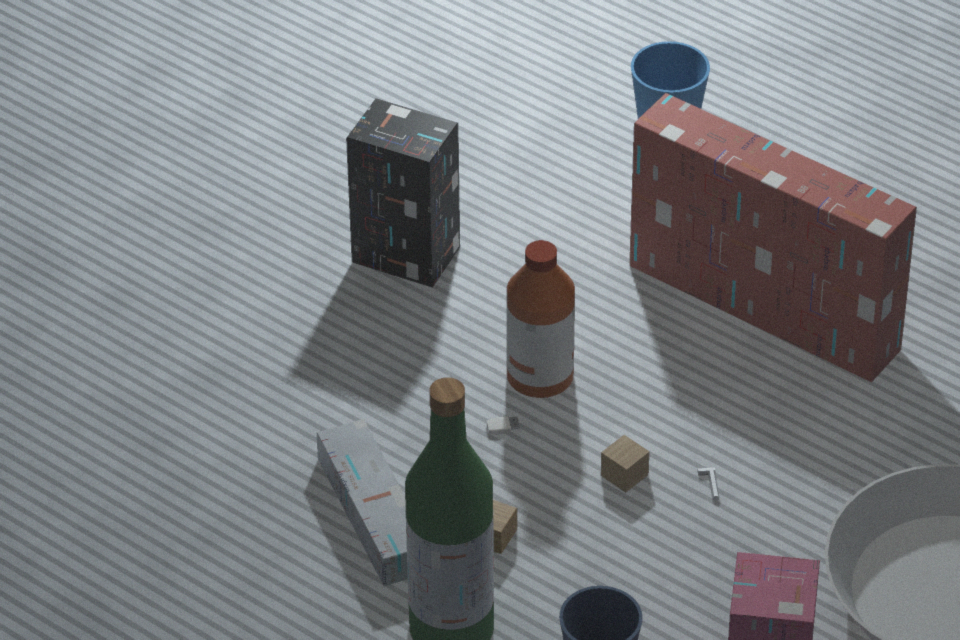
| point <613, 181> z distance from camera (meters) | 3.52 |
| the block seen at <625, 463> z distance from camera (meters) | 3.19 |
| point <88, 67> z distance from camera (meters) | 3.66 |
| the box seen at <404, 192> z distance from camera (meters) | 3.34 |
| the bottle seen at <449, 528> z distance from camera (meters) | 2.95 |
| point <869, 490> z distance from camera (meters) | 3.15 |
